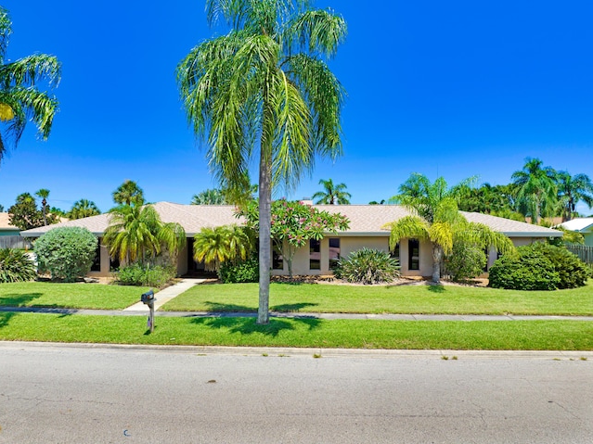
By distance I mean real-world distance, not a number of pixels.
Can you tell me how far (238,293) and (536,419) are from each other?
33.3ft

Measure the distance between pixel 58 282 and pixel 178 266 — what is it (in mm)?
5376

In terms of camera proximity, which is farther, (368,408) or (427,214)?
(427,214)

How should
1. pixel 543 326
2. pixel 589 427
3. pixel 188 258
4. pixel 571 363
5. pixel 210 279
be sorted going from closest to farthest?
pixel 589 427, pixel 571 363, pixel 543 326, pixel 210 279, pixel 188 258

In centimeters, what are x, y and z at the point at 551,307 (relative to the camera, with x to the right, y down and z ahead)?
(786, 263, 1064)

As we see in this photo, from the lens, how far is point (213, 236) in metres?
15.5

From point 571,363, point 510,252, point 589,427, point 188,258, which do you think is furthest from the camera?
point 188,258

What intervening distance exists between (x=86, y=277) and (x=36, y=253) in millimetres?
2847

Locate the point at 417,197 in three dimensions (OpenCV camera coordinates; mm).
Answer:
(5133, -1030, 14687)

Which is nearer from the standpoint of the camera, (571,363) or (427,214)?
(571,363)

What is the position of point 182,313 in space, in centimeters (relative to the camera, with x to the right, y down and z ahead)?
(-334, 268, 1007)

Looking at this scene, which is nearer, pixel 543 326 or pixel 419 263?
pixel 543 326

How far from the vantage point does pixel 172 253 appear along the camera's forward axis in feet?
54.5

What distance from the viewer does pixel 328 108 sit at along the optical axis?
8.25 metres

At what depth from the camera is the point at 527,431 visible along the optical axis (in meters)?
4.13

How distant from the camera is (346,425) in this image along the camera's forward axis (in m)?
4.27

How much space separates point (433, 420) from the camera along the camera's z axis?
4394mm

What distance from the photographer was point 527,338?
7414 millimetres

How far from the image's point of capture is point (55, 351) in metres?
7.08

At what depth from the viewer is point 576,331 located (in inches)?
311

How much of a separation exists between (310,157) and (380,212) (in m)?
13.2

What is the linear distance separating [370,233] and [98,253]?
1399cm

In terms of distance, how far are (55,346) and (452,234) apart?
1353cm
